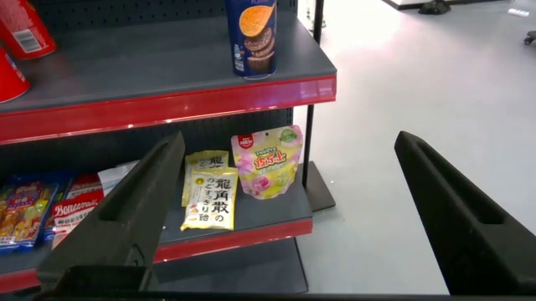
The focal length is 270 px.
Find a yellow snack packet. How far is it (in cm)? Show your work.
Position in the image: (214, 181)
Endpoints: (190, 197), (235, 201)
Size in the image = √((235 − 190)² + (201 − 197)²) = 45 px
True size ≈ 11.9 cm
Depth = focal length × true size / size in the image = 270 × 11.9 / 45 = 71.4 cm
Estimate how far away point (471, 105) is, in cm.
198.1
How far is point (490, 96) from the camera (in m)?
2.058
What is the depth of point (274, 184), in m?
0.737
